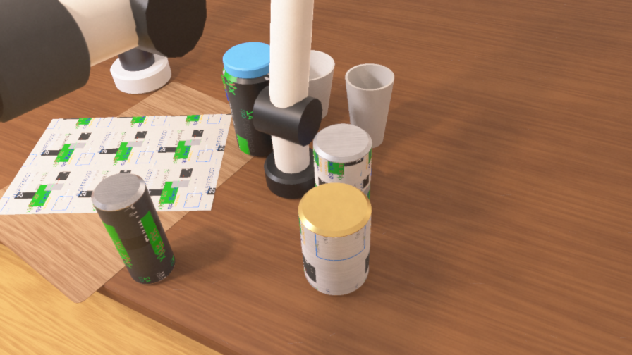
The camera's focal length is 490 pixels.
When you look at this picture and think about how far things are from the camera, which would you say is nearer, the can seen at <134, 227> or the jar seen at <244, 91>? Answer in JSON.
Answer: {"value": "can"}
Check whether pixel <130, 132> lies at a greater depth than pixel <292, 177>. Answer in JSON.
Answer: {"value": true}
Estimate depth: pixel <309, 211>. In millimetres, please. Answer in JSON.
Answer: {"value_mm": 493}
